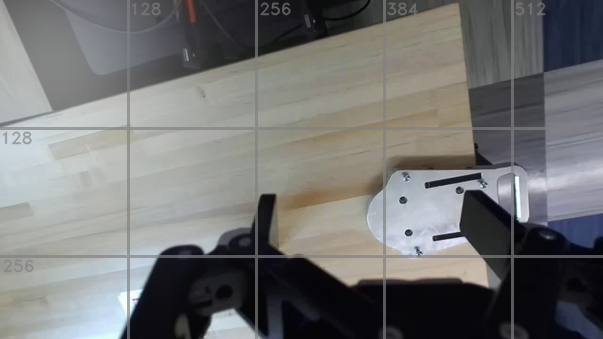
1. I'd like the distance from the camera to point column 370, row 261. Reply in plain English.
I'd estimate 0.699 m.
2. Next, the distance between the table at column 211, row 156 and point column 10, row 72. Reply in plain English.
That's roughly 0.407 m.
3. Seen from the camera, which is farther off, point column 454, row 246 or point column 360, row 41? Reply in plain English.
It would be point column 454, row 246.
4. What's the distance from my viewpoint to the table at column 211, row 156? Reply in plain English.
Approximately 0.648 m.
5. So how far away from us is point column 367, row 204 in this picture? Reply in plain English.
The camera is 0.657 m from point column 367, row 204.
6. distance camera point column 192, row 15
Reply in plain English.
Its depth is about 0.587 m.
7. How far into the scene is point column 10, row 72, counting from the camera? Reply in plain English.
About 0.648 m from the camera.
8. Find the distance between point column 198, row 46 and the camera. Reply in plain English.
Roughly 0.612 m from the viewpoint.
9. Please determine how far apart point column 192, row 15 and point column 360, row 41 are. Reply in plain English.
Close to 0.287 m.
